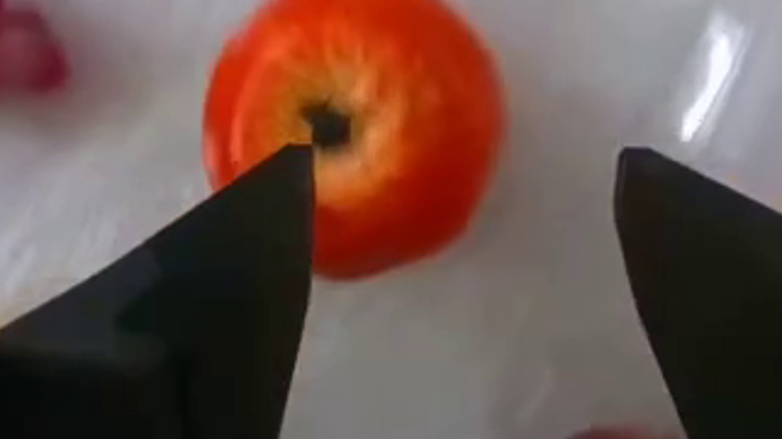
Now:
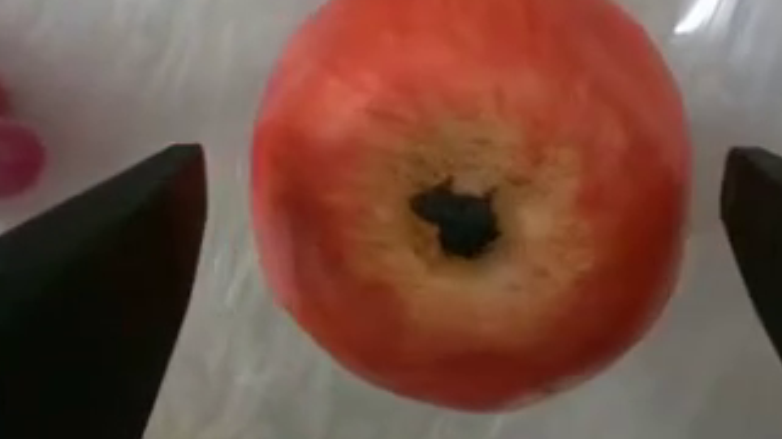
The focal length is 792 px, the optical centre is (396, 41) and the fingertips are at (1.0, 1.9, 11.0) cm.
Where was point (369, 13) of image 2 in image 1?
out of view
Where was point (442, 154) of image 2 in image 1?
[326, 85]
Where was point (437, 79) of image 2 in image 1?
[335, 40]
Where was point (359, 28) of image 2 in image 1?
[295, 4]
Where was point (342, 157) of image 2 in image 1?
[266, 74]
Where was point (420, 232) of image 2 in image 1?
[301, 128]
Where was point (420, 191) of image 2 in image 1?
[308, 104]
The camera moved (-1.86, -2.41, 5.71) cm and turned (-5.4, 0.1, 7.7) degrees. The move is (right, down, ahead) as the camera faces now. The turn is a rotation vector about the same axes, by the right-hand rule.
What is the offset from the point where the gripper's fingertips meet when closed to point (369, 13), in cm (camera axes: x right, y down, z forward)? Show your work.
Match in image 1: out of view, so can't triangulate
Depth ~ 10.7 cm
Right of the camera = (x - centre x) * depth / focal length = (369 - 396) * 10.7 / 792 = -0.4 cm
Down from the camera = (y - centre y) * depth / focal length = (13 - 41) * 10.7 / 792 = -0.4 cm
Offset = (right, down, depth) - fingertips = (-0.4, -0.4, 10.7) - (1.0, 1.9, 11.0) = (-1.4, -2.3, -0.3) cm
Would closing now pinch that exact spot? no
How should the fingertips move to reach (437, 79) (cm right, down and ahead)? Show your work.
Match in image 1: (335, 40)
Lens distortion: small
Without the rotation = (335, 40) rotated by (5.4, -0.1, -7.7) degrees = (329, -26)
Parallax in x = 329 - 437 = -108 px
Pixels from centre = 329 - 396 = -67 px
Depth = (focal length * move right - pixels from centre * move ahead) / parallax = (792 * (-1.86) - (-67) * 5.71) / (-108) = (-1473.12 - (-382.57)) / (-108) = -1090.55 / (-108) = 10.1 cm
Right of the camera = (x - centre x) * depth / focal length = (437 - 396) * 10.1 / 792 = 0.5 cm
Down from the camera = (y - centre y) * depth / focal length = (79 - 41) * 10.1 / 792 = 0.5 cm
Offset = (right, down, depth) - fingertips = (0.5, 0.5, 10.1) - (1.0, 1.9, 11.0) = (-0.5, -1.4, -0.9) cm
Would closing now pinch that exact spot? maybe
